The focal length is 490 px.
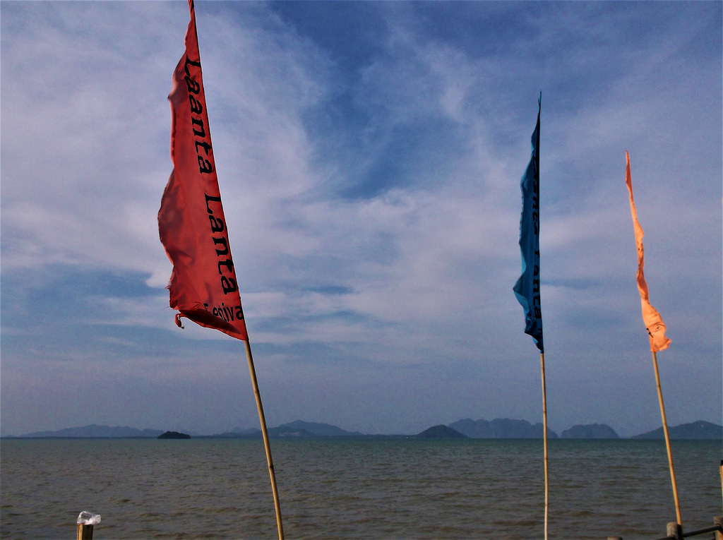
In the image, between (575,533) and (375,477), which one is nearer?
(575,533)

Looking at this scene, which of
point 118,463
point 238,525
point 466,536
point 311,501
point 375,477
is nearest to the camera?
point 466,536

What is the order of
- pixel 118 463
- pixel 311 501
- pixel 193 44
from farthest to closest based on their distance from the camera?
1. pixel 118 463
2. pixel 311 501
3. pixel 193 44

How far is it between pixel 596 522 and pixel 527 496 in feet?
22.1

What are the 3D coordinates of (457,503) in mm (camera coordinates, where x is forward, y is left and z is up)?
(22391, -4378, -10694)

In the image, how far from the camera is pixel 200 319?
5.05m

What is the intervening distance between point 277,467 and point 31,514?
29.3 meters

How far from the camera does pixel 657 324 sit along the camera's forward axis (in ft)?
28.3

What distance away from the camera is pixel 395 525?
59.0 ft

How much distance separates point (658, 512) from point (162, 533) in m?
19.6

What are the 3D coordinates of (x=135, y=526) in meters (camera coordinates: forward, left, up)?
(18.89, 8.74, -9.92)

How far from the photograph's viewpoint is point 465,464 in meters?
49.4

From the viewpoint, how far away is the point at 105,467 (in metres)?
49.0

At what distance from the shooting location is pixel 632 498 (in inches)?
952

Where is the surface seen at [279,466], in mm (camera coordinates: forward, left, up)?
(49469, 8316, -19916)

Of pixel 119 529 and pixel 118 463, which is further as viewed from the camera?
pixel 118 463

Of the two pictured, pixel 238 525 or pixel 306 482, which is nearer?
pixel 238 525

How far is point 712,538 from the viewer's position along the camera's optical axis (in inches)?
363

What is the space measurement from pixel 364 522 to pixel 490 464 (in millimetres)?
34736

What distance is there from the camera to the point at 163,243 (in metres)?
4.90

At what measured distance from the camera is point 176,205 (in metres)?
5.14

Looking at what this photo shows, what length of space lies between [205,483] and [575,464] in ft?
115

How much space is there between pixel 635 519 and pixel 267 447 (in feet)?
63.8
